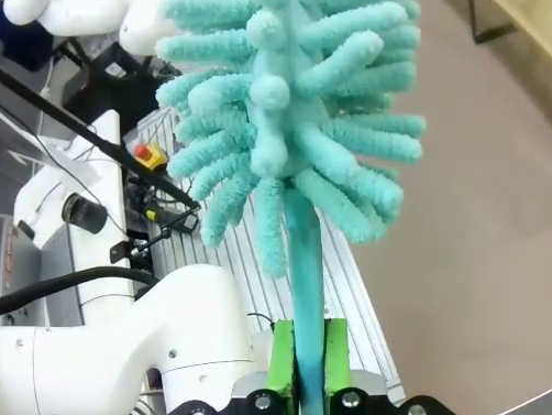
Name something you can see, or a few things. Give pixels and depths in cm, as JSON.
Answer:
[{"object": "fluffy blue-green duster", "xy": [288, 110], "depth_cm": 9.3}]

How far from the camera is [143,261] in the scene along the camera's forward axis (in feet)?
3.277

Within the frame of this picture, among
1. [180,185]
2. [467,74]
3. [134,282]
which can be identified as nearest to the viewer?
[467,74]

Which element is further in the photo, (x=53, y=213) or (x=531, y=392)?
(x=53, y=213)

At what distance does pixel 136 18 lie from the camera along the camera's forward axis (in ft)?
2.631

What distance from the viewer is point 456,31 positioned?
0.704 metres

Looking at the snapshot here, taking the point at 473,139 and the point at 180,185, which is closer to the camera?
the point at 473,139

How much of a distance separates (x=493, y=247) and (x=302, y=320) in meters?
0.524

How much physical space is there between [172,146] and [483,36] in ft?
2.813

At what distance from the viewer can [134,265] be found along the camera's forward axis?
0.981 metres

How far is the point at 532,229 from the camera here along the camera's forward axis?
513 mm

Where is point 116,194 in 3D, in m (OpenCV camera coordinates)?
(-0.436, -0.041, 1.030)

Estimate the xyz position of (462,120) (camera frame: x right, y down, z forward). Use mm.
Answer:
(321, -156, 631)

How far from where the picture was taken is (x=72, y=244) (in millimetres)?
1034

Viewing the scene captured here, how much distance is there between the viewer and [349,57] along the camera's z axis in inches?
3.31

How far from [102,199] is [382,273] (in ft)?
2.604

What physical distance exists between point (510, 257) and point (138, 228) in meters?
0.884

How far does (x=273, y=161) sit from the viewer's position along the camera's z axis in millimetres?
91
